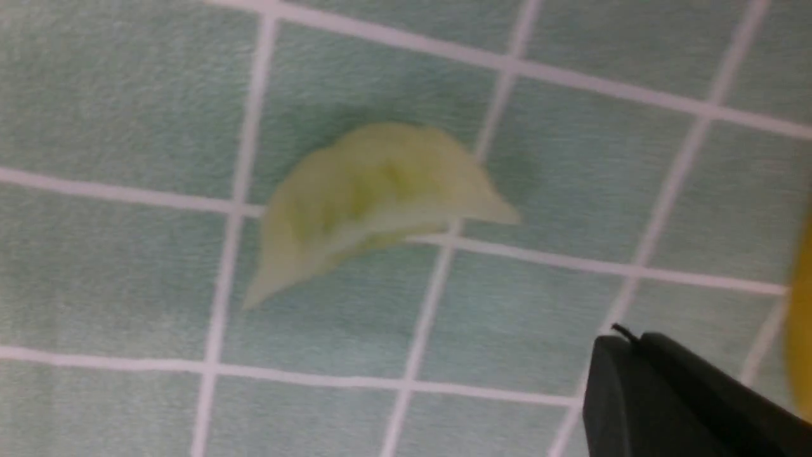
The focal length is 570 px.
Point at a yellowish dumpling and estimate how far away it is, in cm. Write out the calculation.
Pixel: (373, 196)
Edges: (342, 137), (377, 248)
Size in pixels = √((377 − 342)² + (248 − 137)²) = 116 px
Physical size ≈ 2.7 cm
Depth = focal length × physical size ÷ size in pixels = 570 × 2.7 ÷ 116 = 13.3 cm
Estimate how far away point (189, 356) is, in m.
0.141
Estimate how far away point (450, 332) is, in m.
0.149
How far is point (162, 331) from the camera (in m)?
0.137
